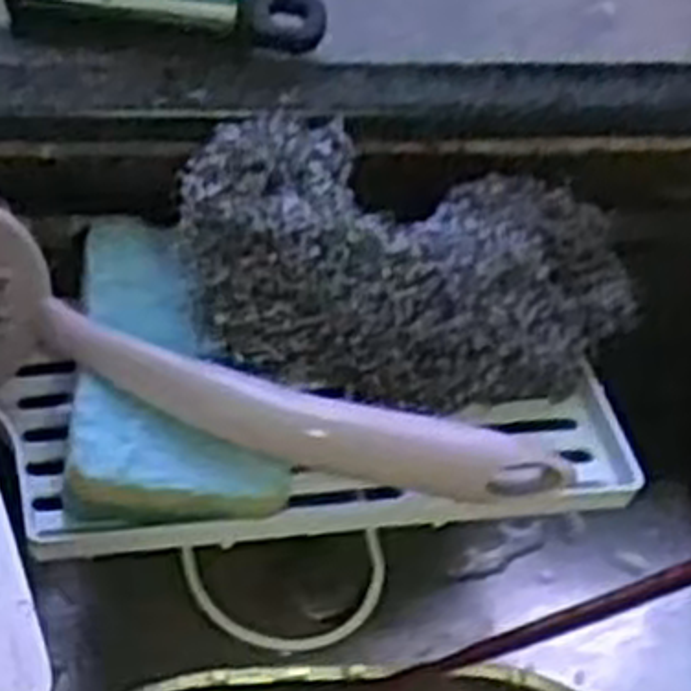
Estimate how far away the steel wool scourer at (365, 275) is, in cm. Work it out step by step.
Opposite edges: (177, 188), (635, 321)
Physical size ≈ 15.8 cm
Apparent size = √((635 − 177)² + (321 − 188)²) = 477 px
Focal length ≈ 1440 px
Depth = focal length × physical size / apparent size = 1440 × 15.8 / 477 = 47.7 cm
